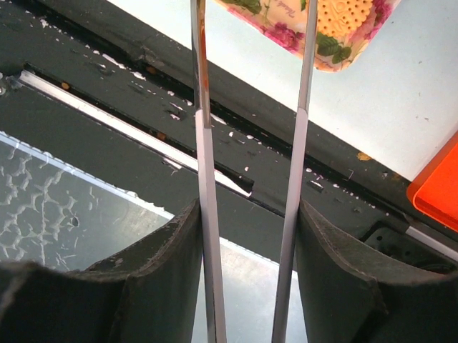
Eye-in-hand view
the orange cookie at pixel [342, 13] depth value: 22.7 cm.
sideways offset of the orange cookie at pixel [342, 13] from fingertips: 6.8 cm right.
